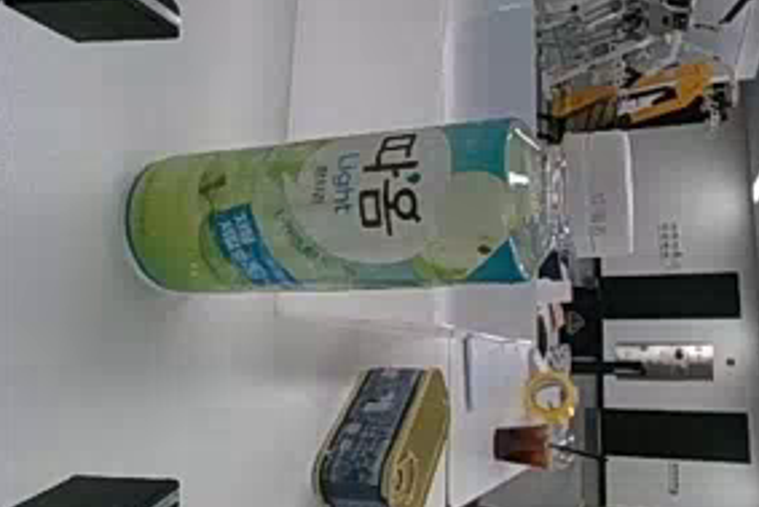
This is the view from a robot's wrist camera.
How far should the jaws open to grab the bottle at pixel (395,210) in mm? A rough figure will do.
=> approx. 50mm
Give the depth of the bottle at pixel (395,210) relative to the camera. I need it in mm. A rough figure will do.
=> approx. 175mm
